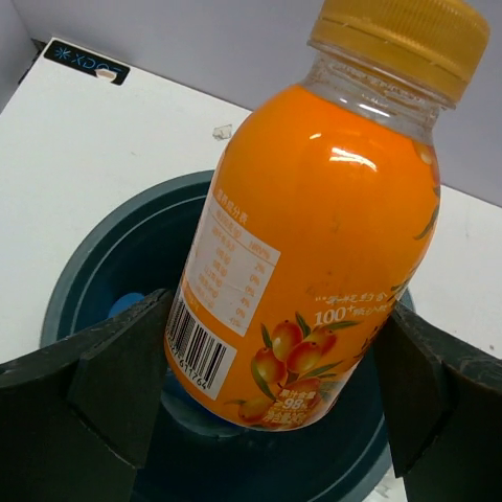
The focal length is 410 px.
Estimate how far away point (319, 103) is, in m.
0.098
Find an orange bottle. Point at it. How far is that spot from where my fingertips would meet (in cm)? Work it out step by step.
Where the fingertips would meet: pixel (272, 301), depth ≈ 14.9 cm
Orange bottle: pixel (316, 220), depth ≈ 9.5 cm
Forward = object depth - fingertip depth = 9.5 - 14.9 = -5.4 cm
Right of the fingertips ≈ 1.2 cm
Down from the fingertips ≈ -2.5 cm
Total distance = sqrt(forward^2 + right^2 + down^2) = sqrt((-5.4)^2 + 1.2^2 + (-2.5)^2) = 6.1 cm
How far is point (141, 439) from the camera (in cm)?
11.4
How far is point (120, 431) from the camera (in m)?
0.100
